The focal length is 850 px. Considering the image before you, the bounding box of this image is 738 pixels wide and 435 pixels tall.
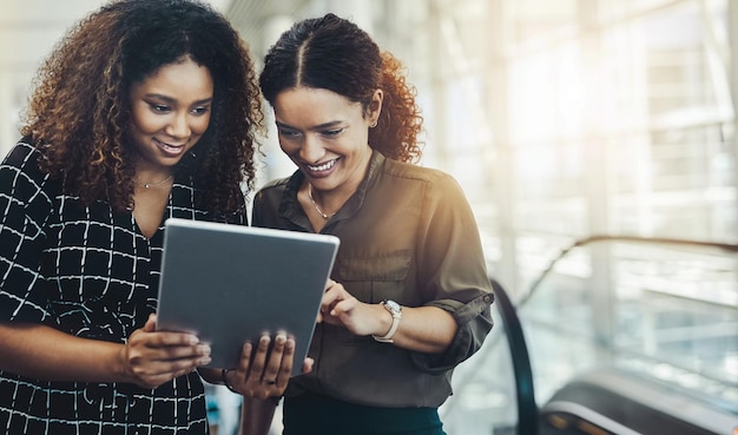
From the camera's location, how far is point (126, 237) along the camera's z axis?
134cm

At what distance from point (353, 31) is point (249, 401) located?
70 centimetres

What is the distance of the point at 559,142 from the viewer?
619 centimetres

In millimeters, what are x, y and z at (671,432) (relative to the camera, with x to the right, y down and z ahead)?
(1170, 830, 3289)

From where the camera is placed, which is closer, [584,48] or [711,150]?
[711,150]

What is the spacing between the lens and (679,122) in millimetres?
4988

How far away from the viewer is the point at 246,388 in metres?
1.33

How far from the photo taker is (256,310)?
121cm

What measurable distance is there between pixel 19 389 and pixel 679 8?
4500mm

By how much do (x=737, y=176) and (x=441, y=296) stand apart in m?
3.46

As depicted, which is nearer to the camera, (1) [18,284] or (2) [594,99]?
(1) [18,284]

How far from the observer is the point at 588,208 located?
5887mm

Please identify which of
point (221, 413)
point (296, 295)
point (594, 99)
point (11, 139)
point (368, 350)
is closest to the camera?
point (296, 295)

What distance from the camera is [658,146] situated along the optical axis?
5207 millimetres

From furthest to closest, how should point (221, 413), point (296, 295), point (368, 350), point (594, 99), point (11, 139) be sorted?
point (11, 139), point (594, 99), point (221, 413), point (368, 350), point (296, 295)

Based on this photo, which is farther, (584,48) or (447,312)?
(584,48)

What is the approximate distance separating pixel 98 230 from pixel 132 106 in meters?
0.20

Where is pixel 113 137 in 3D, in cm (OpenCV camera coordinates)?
(-39, -12, 131)

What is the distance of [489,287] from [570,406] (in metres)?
2.72

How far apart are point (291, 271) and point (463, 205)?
0.38 metres

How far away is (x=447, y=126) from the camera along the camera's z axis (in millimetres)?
6301

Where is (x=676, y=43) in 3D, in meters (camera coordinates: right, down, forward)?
(1.81, -1.03, 5.02)

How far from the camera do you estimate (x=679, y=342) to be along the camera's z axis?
17.9 feet
